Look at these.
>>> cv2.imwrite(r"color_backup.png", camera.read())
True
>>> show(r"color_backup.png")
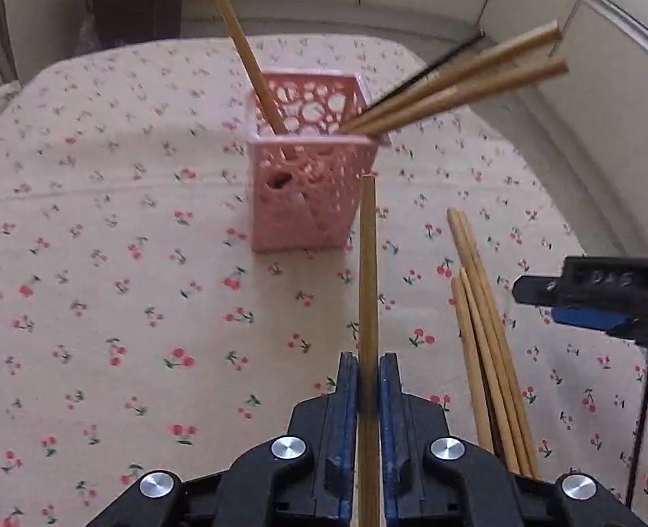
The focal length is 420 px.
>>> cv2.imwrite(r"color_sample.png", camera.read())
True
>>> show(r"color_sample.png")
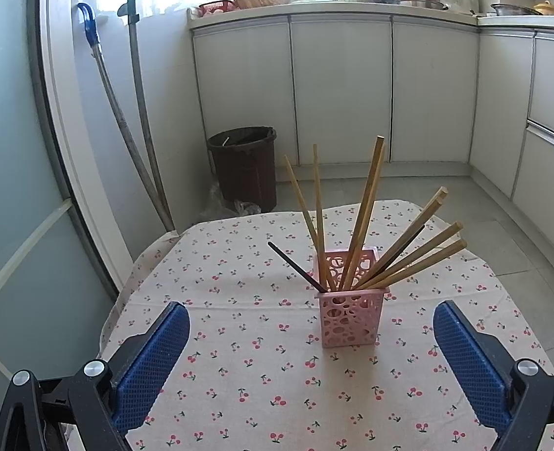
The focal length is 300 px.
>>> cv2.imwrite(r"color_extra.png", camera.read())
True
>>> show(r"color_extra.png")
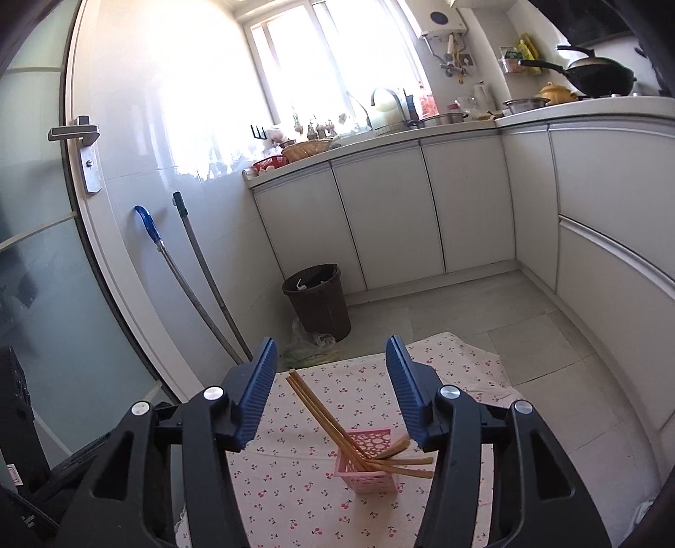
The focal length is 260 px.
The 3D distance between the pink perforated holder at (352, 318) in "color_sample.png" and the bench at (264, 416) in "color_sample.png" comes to 14.9 centimetres.
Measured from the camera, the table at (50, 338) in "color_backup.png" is 22.5 centimetres away.
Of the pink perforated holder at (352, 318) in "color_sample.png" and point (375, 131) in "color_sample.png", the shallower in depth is the pink perforated holder at (352, 318) in "color_sample.png".
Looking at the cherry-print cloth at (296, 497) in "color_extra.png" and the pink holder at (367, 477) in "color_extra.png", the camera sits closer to the pink holder.
